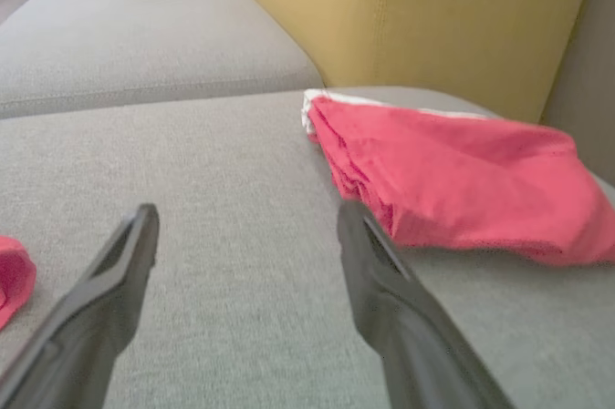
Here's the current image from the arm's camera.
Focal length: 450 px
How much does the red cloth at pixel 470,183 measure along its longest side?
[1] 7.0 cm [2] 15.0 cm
2
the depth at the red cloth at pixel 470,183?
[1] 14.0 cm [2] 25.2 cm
2
